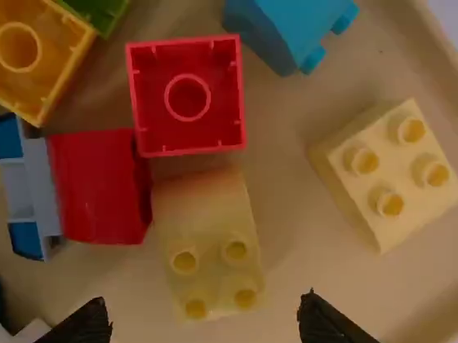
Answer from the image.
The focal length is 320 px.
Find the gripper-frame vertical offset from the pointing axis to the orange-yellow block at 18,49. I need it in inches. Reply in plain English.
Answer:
The up/down move of the end effector in its own frame that lines it up with the orange-yellow block at 18,49 is 2.8 in up.
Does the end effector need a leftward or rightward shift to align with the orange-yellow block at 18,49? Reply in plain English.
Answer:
Relative to the end effector, the orange-yellow block at 18,49 falls on the left.
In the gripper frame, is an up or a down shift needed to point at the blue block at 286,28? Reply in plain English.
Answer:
For pointing at the blue block at 286,28, the required vertical shift in the gripper's frame is up.
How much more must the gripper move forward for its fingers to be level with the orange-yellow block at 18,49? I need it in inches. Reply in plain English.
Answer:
To be level with the orange-yellow block at 18,49, the gripper must still advance 1.3 in.
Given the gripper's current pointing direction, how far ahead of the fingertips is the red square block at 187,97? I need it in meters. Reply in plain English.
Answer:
The forward offset of the red square block at 187,97 from the gripper's fingertips along the gripper's axis is 0.030 m.
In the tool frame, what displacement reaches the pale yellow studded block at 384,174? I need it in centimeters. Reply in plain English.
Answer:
In the end effector's own frame, reaching the pale yellow studded block at 384,174 takes a move of 5.8 cm right, 3.5 cm up and 2.5 cm forward.
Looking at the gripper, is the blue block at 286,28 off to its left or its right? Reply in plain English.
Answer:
From the hand's current position, the blue block at 286,28 is to the right.
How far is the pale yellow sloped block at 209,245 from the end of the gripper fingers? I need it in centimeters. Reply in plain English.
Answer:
The straight-line distance between the gripper tips and the pale yellow sloped block at 209,245 is 2.1 cm.
